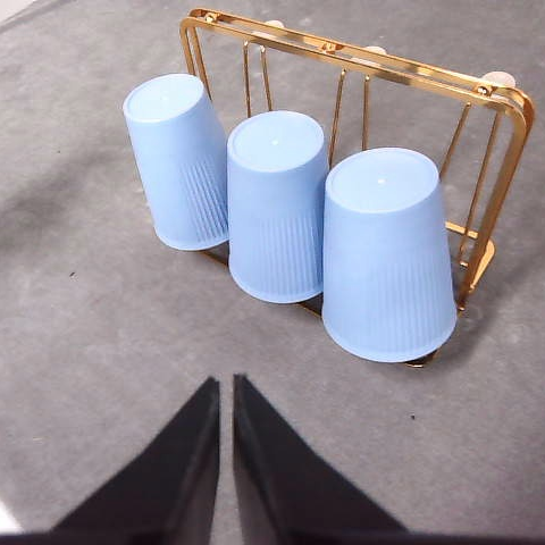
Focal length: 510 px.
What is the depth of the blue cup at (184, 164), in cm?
35.4
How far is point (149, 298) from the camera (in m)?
0.430
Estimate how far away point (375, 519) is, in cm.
6.9
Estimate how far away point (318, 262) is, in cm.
32.0
